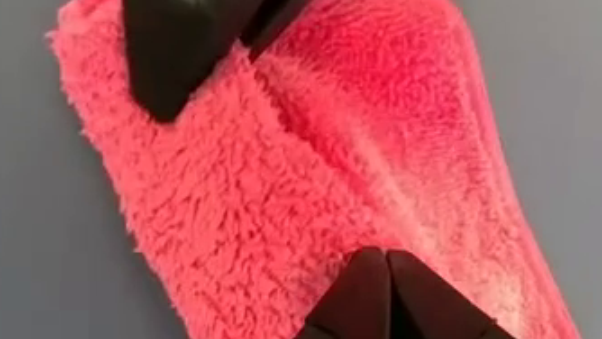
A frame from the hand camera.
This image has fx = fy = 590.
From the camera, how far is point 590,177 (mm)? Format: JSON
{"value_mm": 217}
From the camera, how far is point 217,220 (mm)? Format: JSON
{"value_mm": 139}
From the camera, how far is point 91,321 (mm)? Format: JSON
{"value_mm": 148}
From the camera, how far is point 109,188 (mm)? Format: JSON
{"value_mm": 159}
